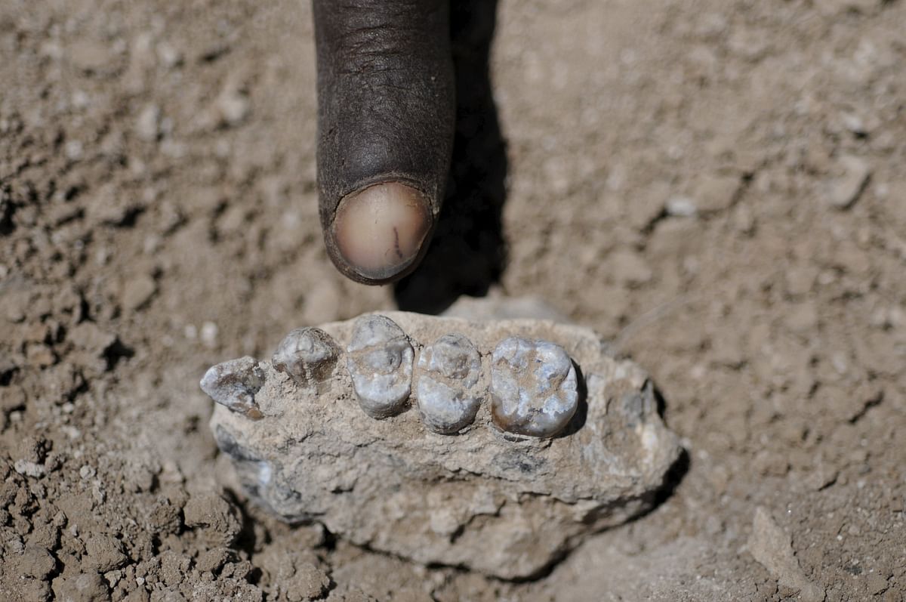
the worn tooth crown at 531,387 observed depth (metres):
0.148
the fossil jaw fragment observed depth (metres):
0.151
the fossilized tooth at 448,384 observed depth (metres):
0.148
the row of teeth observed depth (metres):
0.148
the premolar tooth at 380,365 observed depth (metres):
0.148
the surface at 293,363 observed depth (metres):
0.149
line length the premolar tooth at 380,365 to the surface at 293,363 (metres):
0.011
